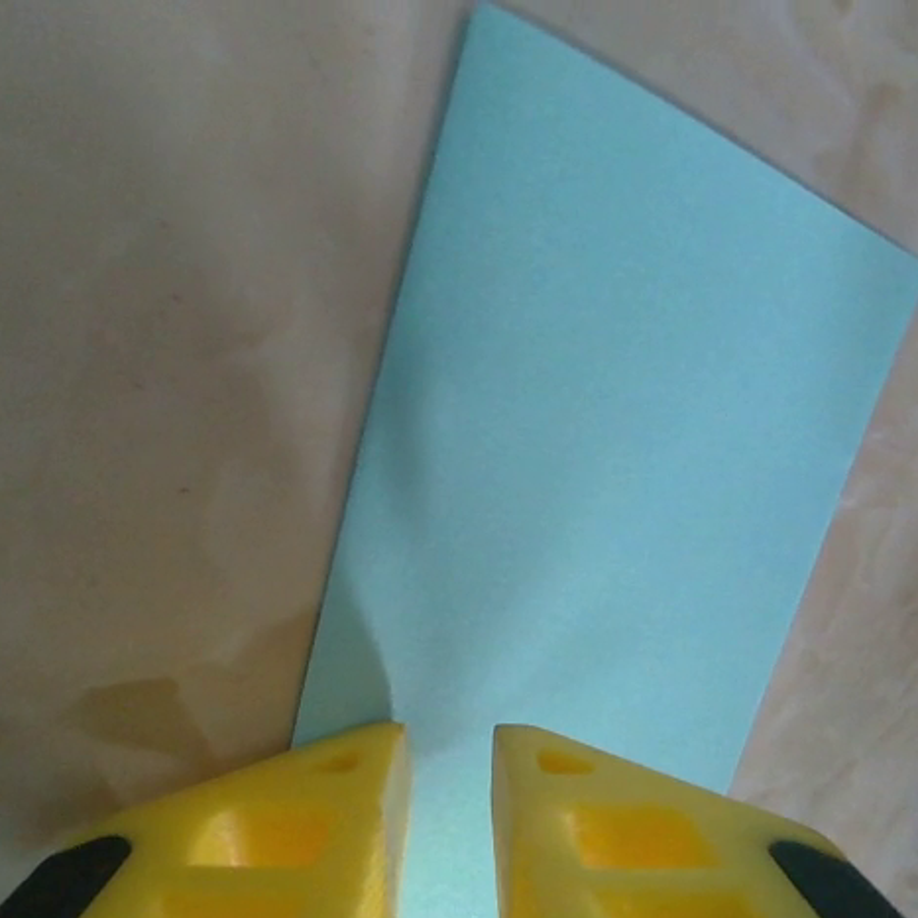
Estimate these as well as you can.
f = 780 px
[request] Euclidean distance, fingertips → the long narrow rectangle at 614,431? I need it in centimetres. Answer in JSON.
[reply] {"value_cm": 4.5}
